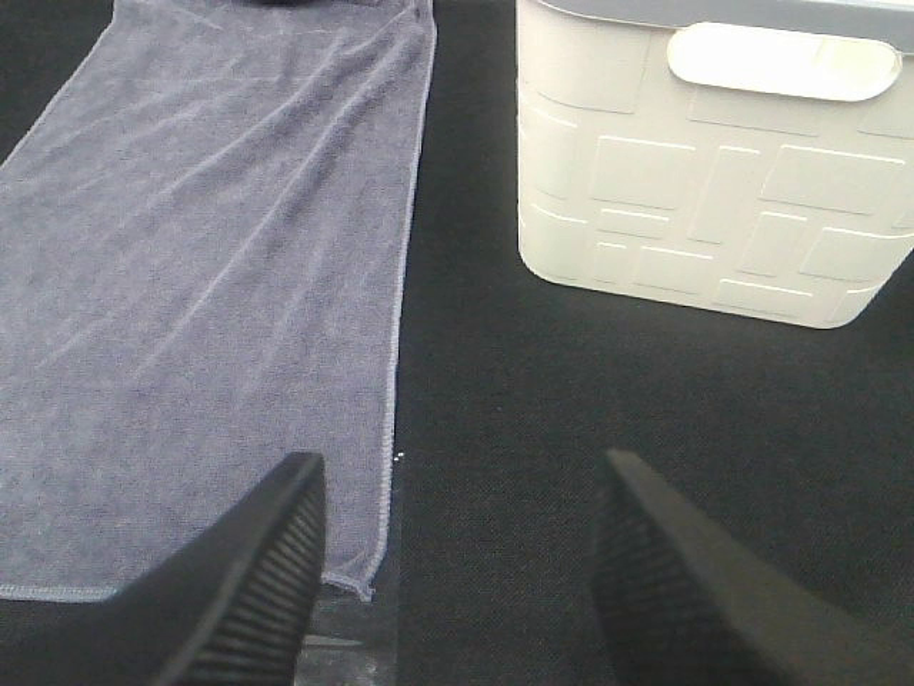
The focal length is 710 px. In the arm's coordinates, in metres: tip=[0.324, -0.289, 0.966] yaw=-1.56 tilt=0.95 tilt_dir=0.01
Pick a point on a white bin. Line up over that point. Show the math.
White bin: pixel (740, 185)
Spot straight below the gripper: below the picture
Gap right in the picture ≈ 0.147 m
Gap up in the picture ≈ 0.216 m
Picture right, in the arm's axes = (cos(yaw), sin(yaw)) = (cos(-1.56), sin(-1.56)) = (0.011, -1.000)
Picture up, in the arm's axes = (-sin(yaw), cos(yaw)) = (1.000, 0.011)
Move = gap right × picture right + gap up × picture up = 0.147 × (0.011, -1.000) + 0.216 × (1.000, 0.011) = (0.218, -0.145) m
New position = tip + move = (0.324, -0.289) + (0.218, -0.145) = (0.542, -0.434) m
Length of the move = √(0.218² + (-0.145)²) = 0.262 m
Lined up to begin with (within 0.02 m)? 0.262 ≥ 0.02, so no
